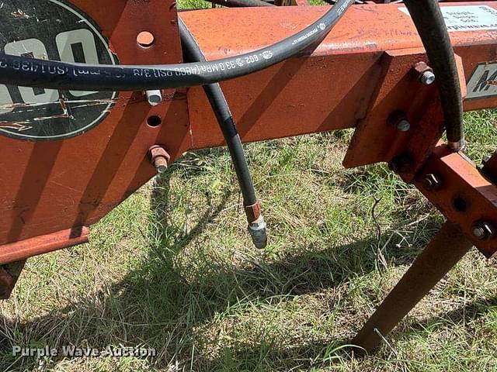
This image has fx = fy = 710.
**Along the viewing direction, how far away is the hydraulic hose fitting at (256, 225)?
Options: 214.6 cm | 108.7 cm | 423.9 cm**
108.7 cm

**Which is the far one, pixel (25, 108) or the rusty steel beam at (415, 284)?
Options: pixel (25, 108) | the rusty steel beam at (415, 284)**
the rusty steel beam at (415, 284)

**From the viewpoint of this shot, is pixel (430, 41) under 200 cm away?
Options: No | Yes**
Yes

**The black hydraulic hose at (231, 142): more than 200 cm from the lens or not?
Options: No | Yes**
No

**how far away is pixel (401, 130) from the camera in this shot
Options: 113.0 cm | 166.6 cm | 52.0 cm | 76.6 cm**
113.0 cm

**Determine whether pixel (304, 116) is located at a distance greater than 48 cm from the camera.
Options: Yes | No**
Yes

